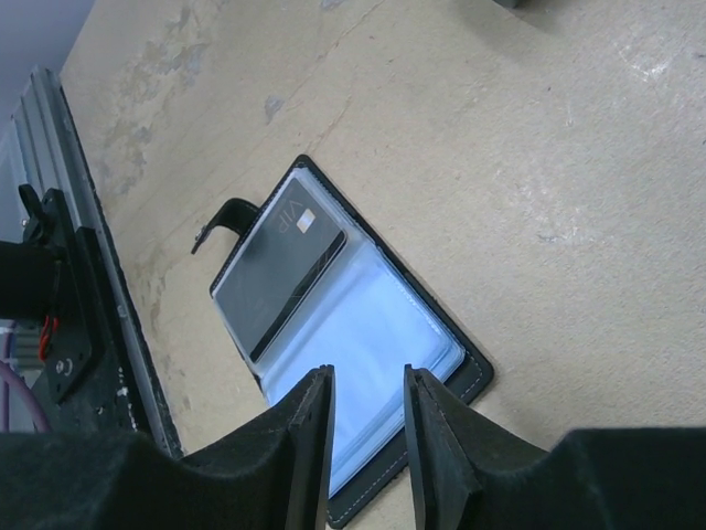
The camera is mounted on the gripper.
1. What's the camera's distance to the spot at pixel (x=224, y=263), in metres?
About 0.292 m
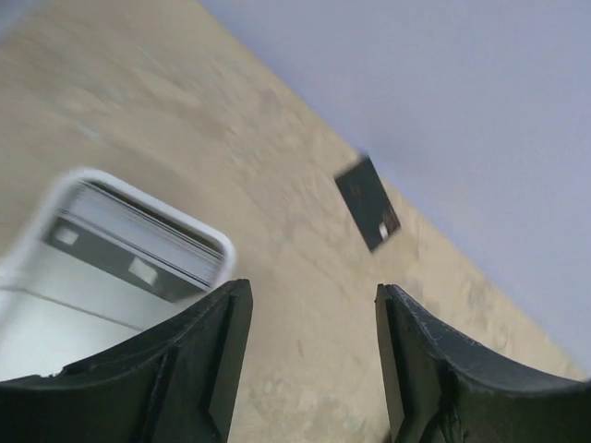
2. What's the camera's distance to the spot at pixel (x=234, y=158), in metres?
About 0.320 m
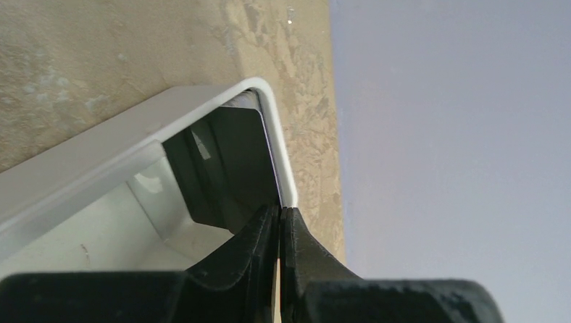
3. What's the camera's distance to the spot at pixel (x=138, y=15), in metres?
About 0.162 m
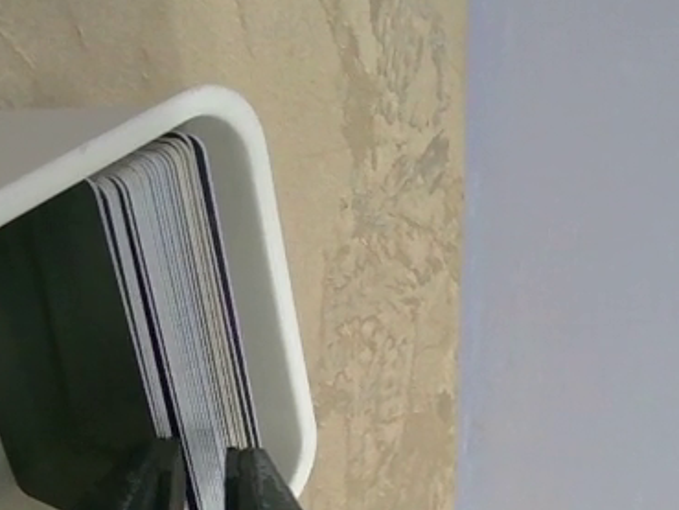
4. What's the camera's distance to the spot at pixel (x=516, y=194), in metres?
About 0.352 m
